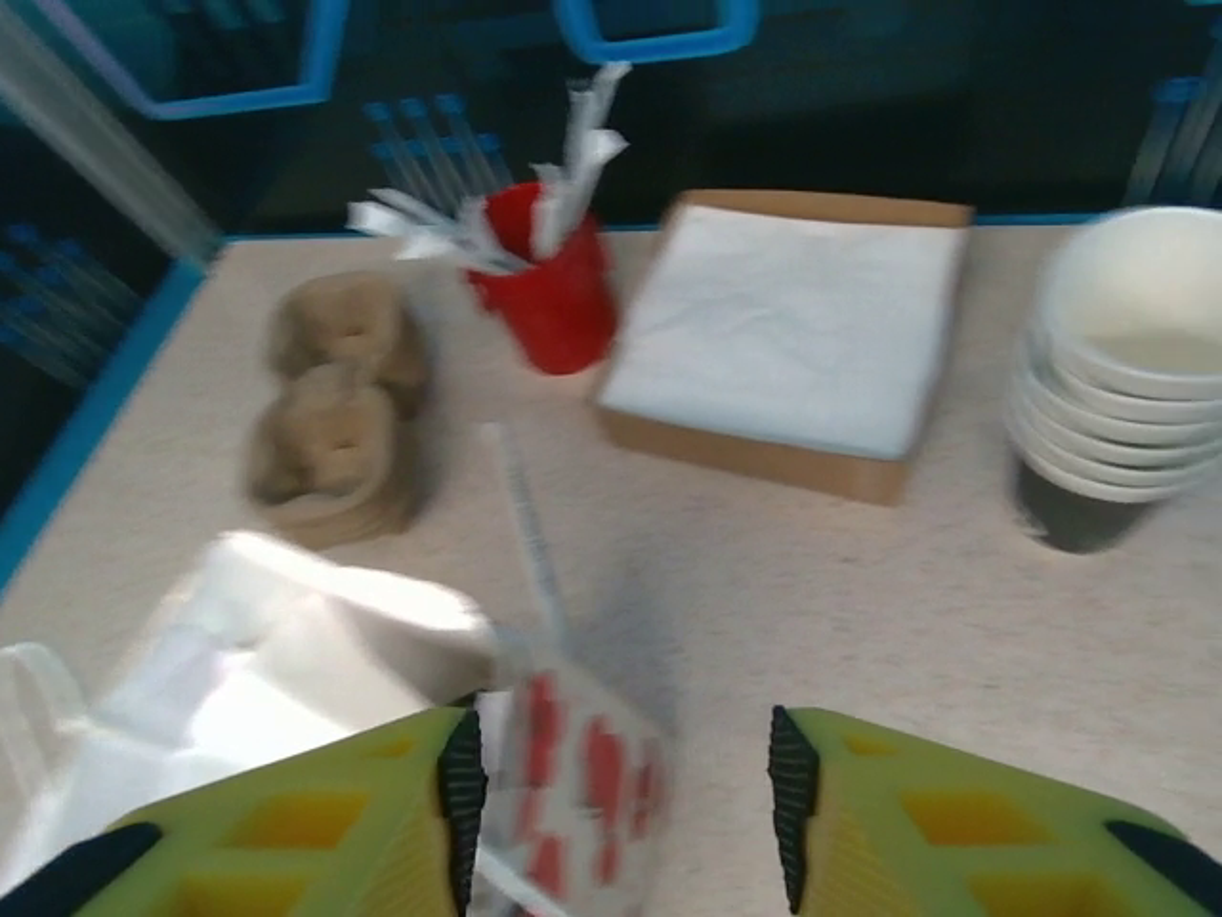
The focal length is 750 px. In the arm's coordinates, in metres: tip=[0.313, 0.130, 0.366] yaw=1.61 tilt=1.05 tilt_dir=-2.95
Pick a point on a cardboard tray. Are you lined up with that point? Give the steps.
Cardboard tray: at (846, 476)
Going straight down, the gripper lands at: (808, 888)
Offset right in the picture ≈ 0.056 m
Offset up in the picture ≈ 0.218 m
Picture right, in the arm's axes = (cos(yaw), sin(yaw)) = (cos(1.61), sin(1.61)) = (-0.039, 0.999)
Picture up, in the arm's axes = (-sin(yaw), cos(yaw)) = (-0.999, -0.039)
Move = offset right × picture right + offset up × picture up = 0.056 × (-0.039, 0.999) + 0.218 × (-0.999, -0.039) = (-0.220, 0.047) m
Target = tip + move = (0.313, 0.130) + (-0.220, 0.047) = (0.093, 0.177) m
Length of the move = √((-0.220)² + 0.047²) = 0.225 m
Lined up (within 0.02 m)? 0.225 ≥ 0.02, so no
